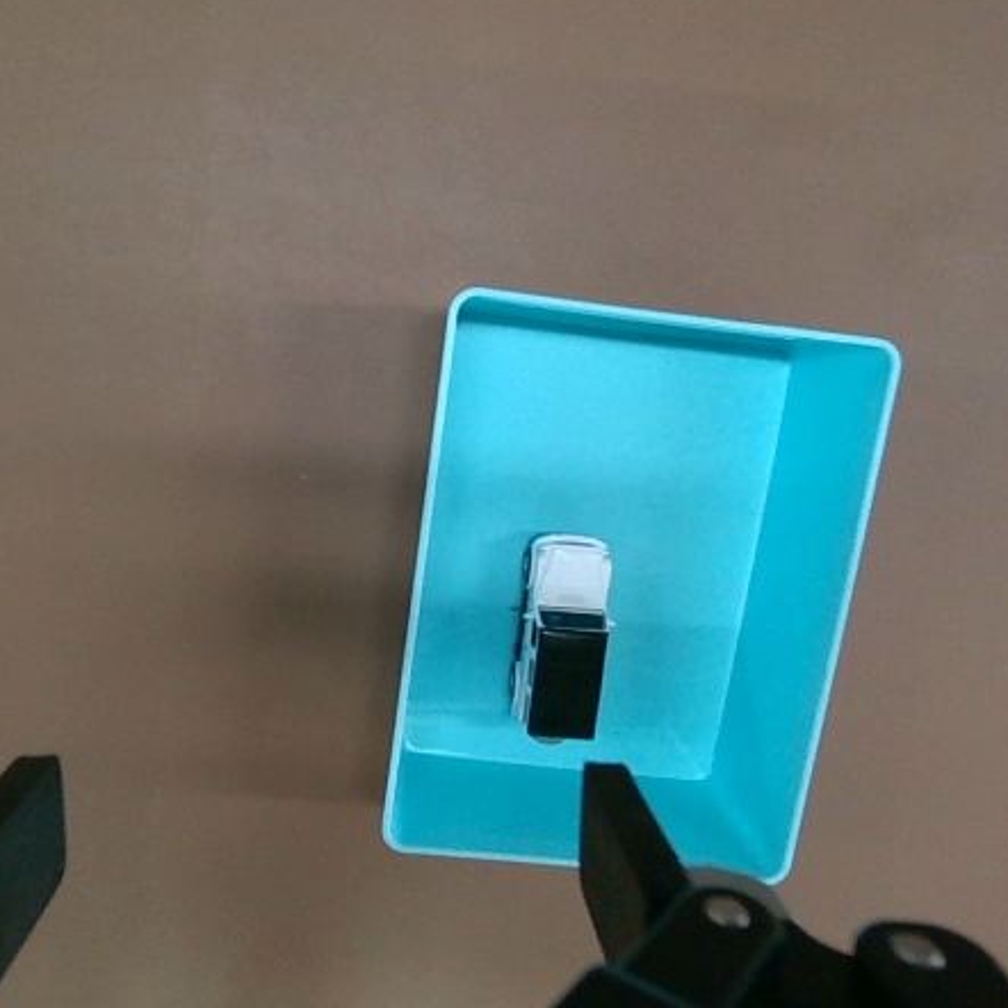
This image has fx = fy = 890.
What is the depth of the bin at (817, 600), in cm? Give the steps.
Actual size ≈ 25.3 cm
Edge pixels: (416, 566), (845, 622)
Size in the image = sqrt((845 - 416)^2 + (622 - 566)^2) = 433 px
Depth = focal length * actual size / size in the image = 890 * 25.3 / 433 = 52.0 cm
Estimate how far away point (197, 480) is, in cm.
56.6
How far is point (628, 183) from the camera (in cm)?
54.0
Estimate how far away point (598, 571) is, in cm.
54.7
